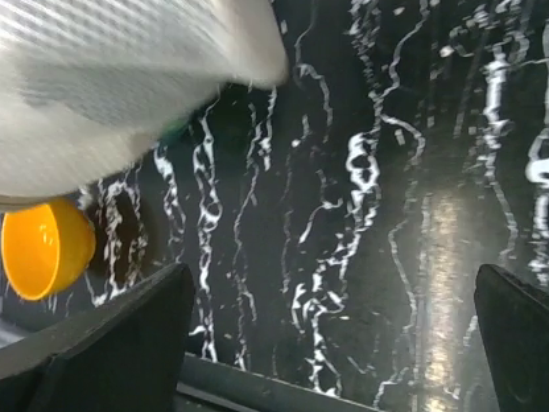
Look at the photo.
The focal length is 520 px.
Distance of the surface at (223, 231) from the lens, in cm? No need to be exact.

47 cm

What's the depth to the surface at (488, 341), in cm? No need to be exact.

13 cm

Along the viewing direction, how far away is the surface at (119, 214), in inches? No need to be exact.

22 in

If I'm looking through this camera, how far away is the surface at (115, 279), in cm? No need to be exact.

56 cm

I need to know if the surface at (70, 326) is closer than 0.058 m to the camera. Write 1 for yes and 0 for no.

0

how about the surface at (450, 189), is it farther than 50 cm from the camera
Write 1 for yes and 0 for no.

0

